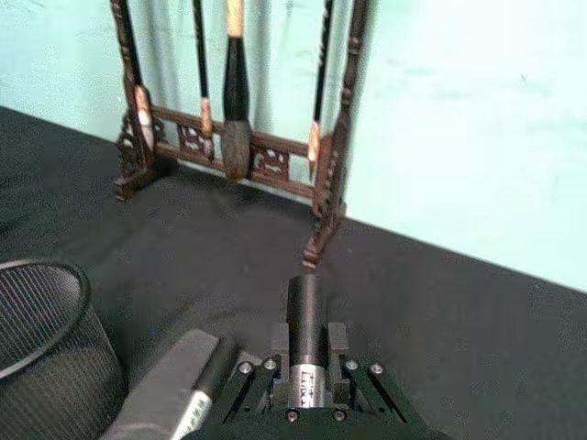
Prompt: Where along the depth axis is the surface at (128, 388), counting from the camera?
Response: About 25.9 centimeters.

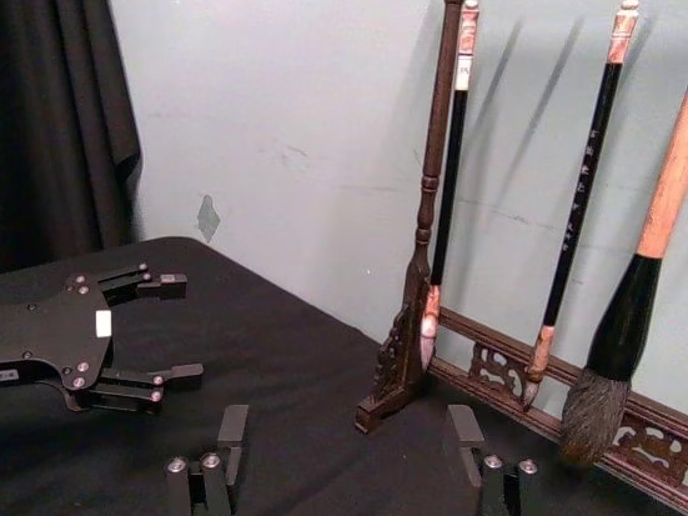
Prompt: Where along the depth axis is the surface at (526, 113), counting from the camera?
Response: About 35.8 centimeters.

